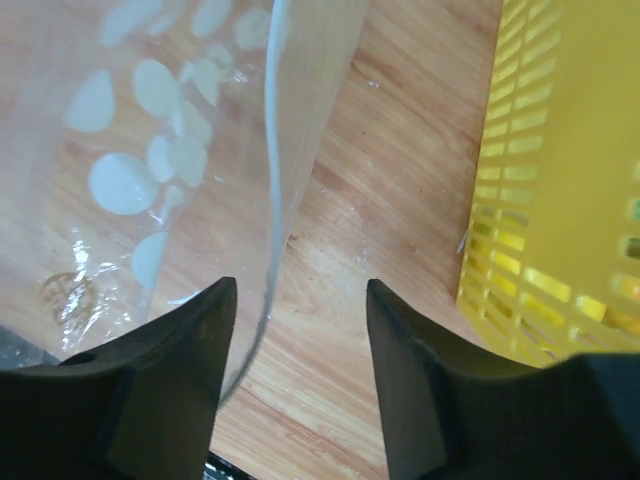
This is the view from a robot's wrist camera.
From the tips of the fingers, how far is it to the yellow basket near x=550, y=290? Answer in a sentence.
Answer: The yellow basket near x=550, y=290 is located 14.2 centimeters from the end effector's fingertips.
